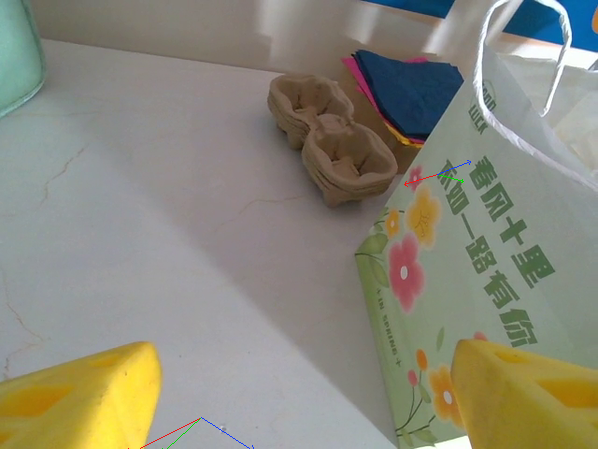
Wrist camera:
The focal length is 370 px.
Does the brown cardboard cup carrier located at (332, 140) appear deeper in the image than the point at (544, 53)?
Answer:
no
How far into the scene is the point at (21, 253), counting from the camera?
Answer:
344mm
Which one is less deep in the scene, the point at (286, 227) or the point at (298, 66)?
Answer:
the point at (286, 227)
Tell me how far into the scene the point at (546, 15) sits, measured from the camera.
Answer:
659mm
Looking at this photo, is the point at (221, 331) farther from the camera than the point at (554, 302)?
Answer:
yes
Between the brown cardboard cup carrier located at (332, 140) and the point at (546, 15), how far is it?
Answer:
523mm
